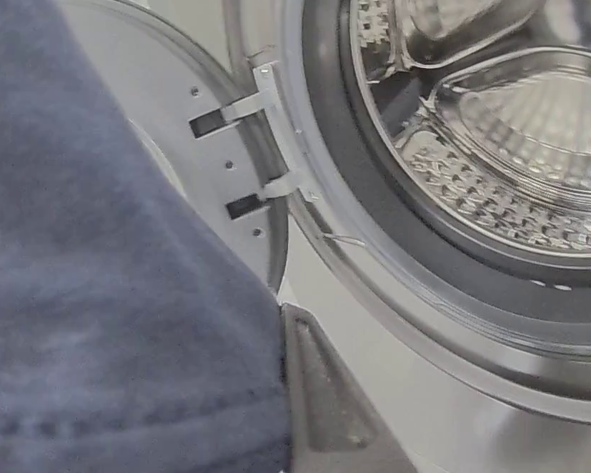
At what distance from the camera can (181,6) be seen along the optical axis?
32.2cm

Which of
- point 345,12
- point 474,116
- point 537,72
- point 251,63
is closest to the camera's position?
point 345,12

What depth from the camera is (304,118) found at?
0.288 m

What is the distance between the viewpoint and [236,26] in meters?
0.287

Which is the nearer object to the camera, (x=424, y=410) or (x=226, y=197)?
(x=226, y=197)

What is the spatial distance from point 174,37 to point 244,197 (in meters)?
0.152

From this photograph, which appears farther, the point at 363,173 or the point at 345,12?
the point at 363,173

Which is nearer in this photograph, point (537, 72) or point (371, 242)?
point (371, 242)

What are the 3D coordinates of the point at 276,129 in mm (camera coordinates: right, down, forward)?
(-16, -95, 324)

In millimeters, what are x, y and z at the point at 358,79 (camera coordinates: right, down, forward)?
(59, -137, 311)

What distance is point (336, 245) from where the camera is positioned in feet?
1.202

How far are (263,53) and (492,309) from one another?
10.58 inches

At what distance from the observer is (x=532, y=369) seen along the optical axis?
256mm

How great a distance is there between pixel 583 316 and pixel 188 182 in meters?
0.308

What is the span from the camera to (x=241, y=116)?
0.989 ft

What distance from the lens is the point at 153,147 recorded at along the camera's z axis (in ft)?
0.992

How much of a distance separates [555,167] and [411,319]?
0.270m

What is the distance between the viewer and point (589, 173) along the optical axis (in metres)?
0.377

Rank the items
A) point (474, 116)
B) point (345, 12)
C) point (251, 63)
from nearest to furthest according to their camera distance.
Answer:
point (345, 12)
point (251, 63)
point (474, 116)

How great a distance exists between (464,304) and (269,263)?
0.555 ft

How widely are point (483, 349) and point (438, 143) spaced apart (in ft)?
1.055

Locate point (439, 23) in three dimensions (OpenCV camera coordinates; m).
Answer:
(0.207, -0.280, 0.436)
